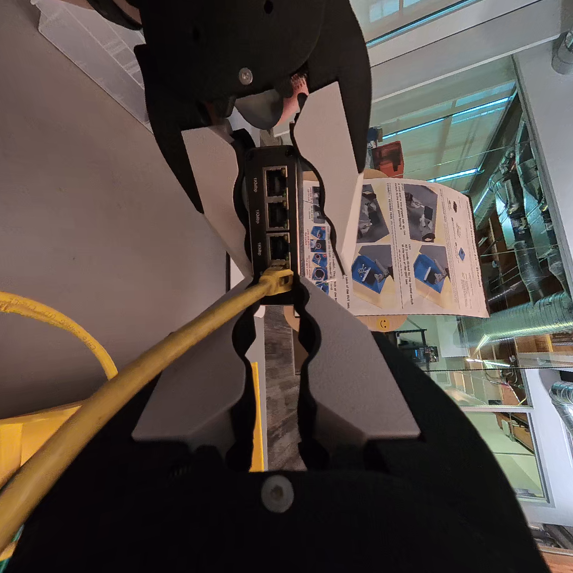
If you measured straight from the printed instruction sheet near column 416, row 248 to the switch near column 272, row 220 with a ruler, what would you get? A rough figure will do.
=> 19 inches.
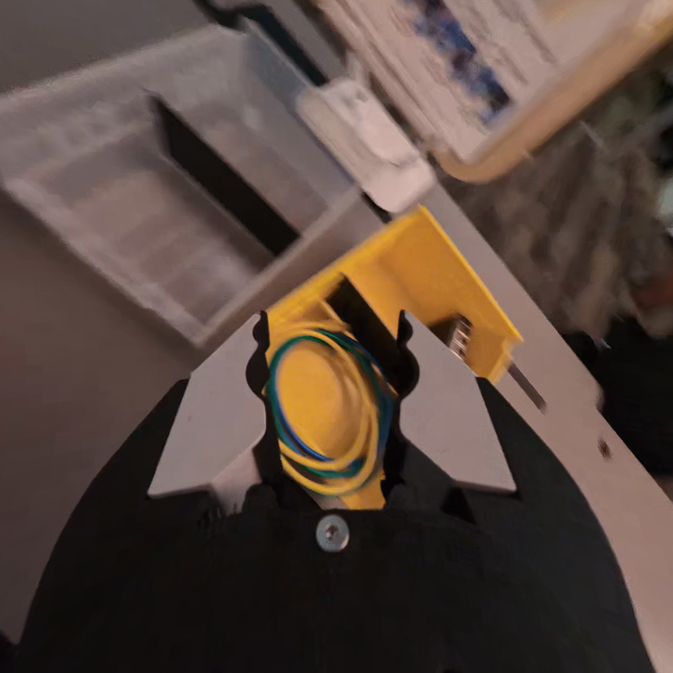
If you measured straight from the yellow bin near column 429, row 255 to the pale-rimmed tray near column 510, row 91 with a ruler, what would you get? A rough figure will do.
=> 7 inches.
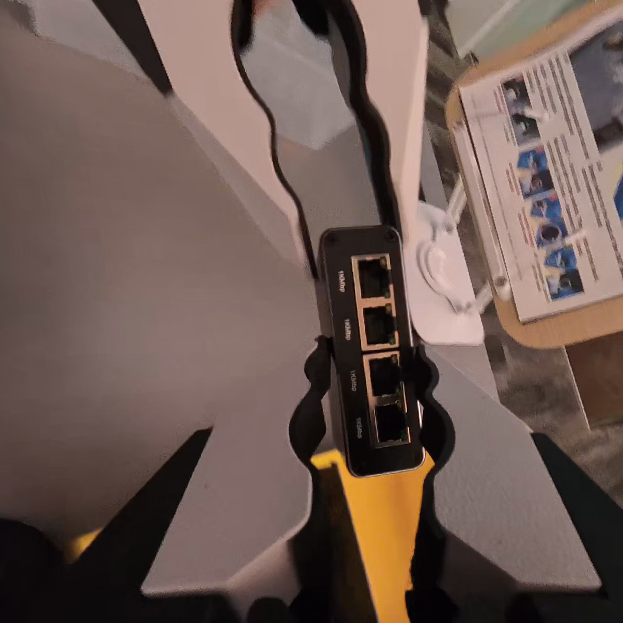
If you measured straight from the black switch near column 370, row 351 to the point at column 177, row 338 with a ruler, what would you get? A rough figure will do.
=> 10 inches.
